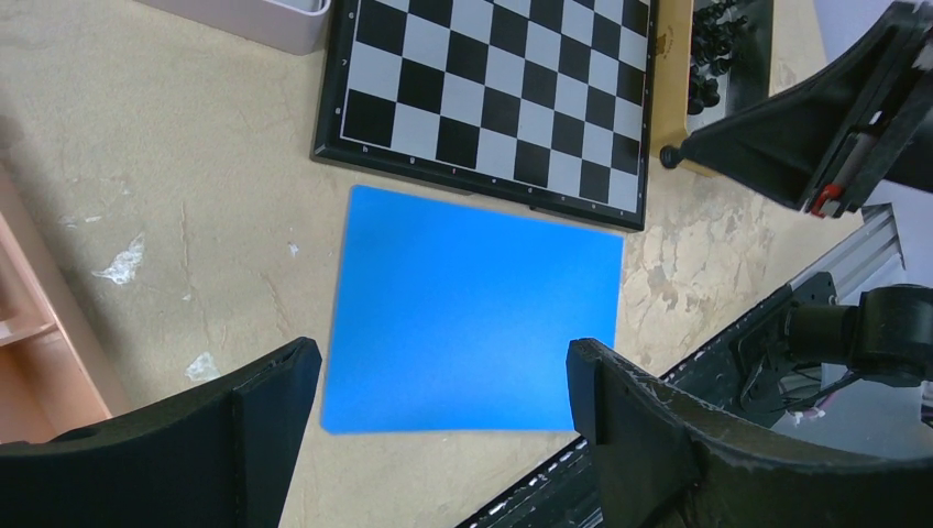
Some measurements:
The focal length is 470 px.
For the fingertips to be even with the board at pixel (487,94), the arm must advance 242 mm.
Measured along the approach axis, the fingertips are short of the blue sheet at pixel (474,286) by 141 mm.
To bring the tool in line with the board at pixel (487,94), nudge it right.
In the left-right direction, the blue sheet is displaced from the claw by 9 mm right.
